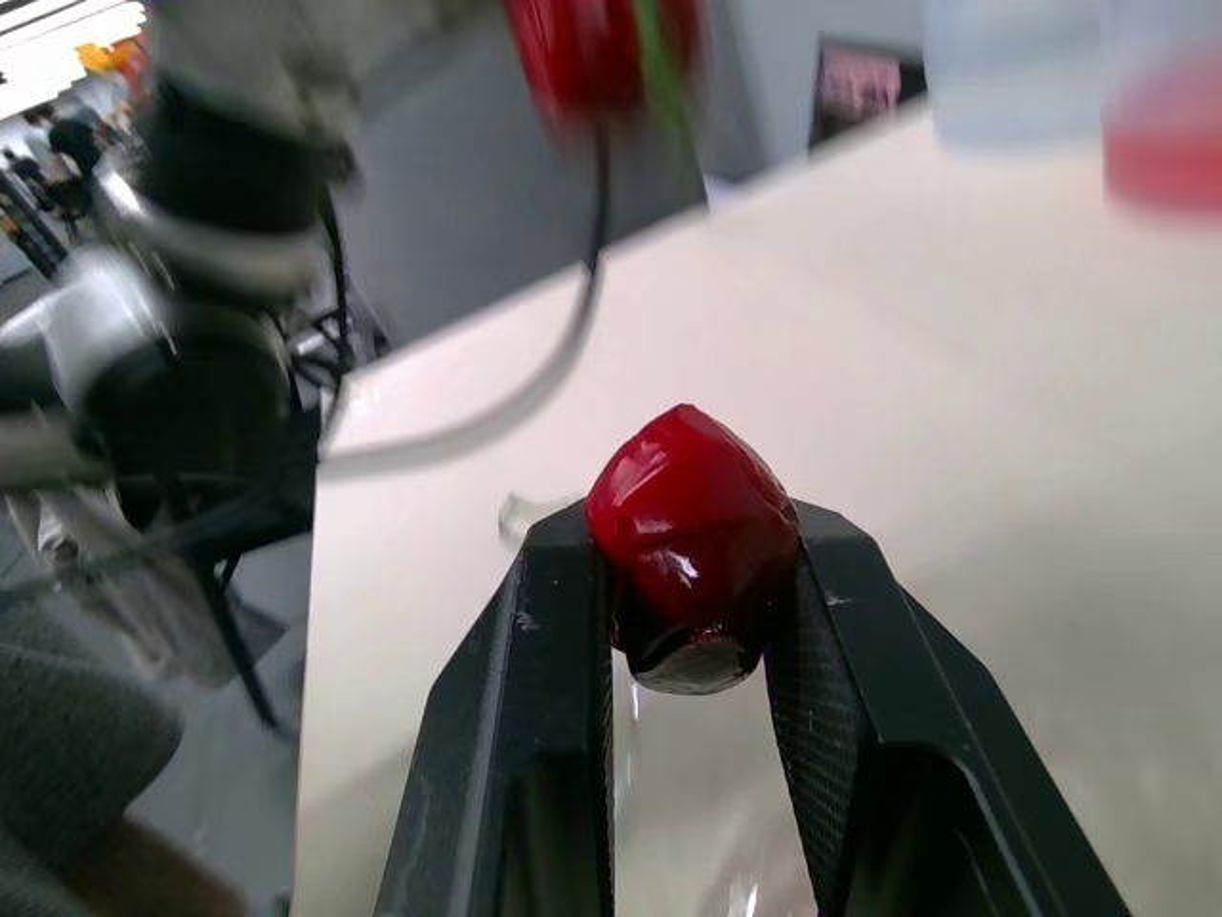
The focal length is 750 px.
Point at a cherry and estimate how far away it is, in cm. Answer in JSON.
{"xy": [688, 518], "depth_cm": 7.4}
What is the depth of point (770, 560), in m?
0.07
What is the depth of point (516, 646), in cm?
6.5
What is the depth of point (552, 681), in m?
0.06
